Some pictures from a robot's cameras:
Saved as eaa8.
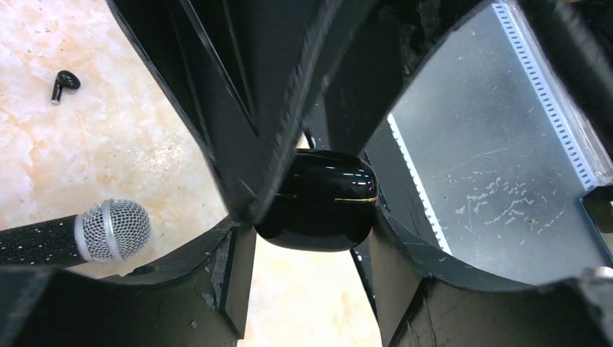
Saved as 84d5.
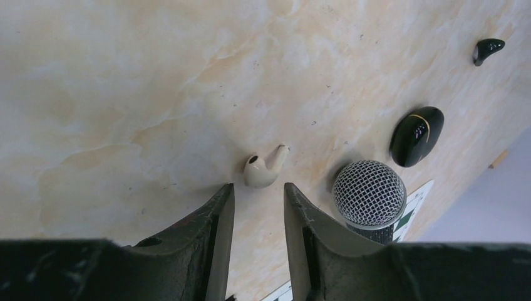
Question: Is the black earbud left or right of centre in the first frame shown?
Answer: Left

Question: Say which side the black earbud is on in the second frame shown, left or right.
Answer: Right

